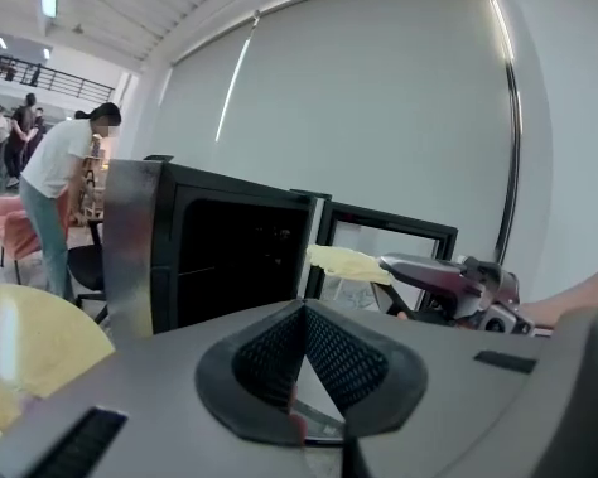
Camera distance of the surface at 432,247? Give it in cm. Roughly is fine. Write numbers in words.
Forty-seven centimetres.
Using depth, how far is the surface at 155,114 from the surface at 283,32? Give it in cm. Roughly is fine. Write numbers in words.
Two hundred eleven centimetres.
What distance separates the surface at 189,133 from the surface at 144,146? Give it in cm. Roughly is fine. Write numbers in words.
One hundred twenty-one centimetres.
State how much farther from the camera the surface at 155,114 is than the surface at 283,32. Give it in cm. Roughly is fine. Write numbers in words.
Ninety-nine centimetres.
ok so the surface at 287,69 and the surface at 144,146, which one is further away from the camera in this shot
The surface at 144,146.
Which lies at the greater depth: the surface at 310,239 or the surface at 189,133?
The surface at 189,133.
What distance is there between the surface at 432,247 and the surface at 287,69? Give it in cm. Roughly is fine. Write numbers in words.
One hundred twenty-five centimetres.
